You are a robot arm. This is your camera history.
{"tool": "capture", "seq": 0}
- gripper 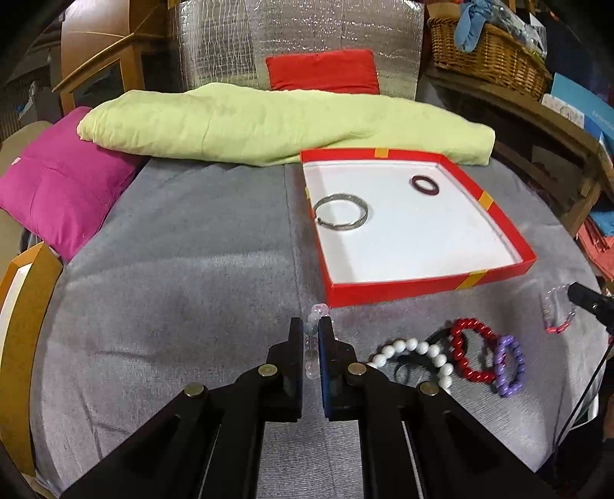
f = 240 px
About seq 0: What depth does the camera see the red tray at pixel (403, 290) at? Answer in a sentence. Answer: The red tray at pixel (403, 290) is at a depth of 180 millimeters.
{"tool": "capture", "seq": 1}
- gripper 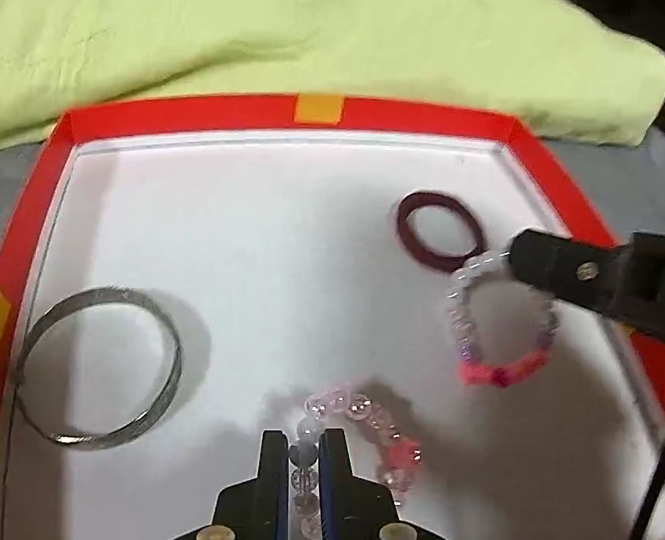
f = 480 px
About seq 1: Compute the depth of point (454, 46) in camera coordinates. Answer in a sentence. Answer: The z-distance from the camera to point (454, 46) is 304 millimeters.
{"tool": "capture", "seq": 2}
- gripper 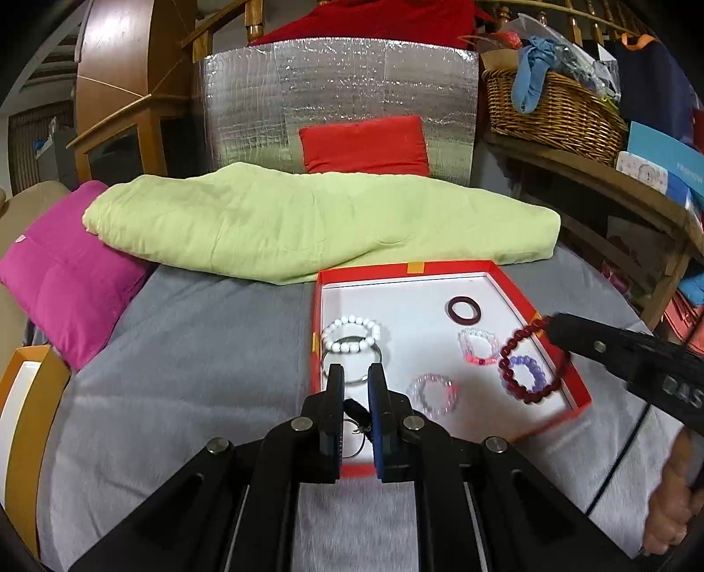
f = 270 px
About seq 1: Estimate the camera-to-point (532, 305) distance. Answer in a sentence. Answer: The distance from the camera to point (532, 305) is 207 millimeters.
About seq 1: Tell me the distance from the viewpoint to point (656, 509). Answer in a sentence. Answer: Seen from the camera, point (656, 509) lies at a depth of 149 millimeters.
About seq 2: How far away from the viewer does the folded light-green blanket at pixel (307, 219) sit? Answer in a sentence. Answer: The camera is separated from the folded light-green blanket at pixel (307, 219) by 403 millimeters.
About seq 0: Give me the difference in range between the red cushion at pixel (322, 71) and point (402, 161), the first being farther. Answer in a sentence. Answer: The difference in camera distance, the red cushion at pixel (322, 71) minus point (402, 161), is 285 millimeters.
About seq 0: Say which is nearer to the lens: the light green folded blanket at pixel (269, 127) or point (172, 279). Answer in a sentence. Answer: From the camera's viewpoint, the closer of the light green folded blanket at pixel (269, 127) and point (172, 279) is point (172, 279).
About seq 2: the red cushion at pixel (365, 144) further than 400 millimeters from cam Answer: yes
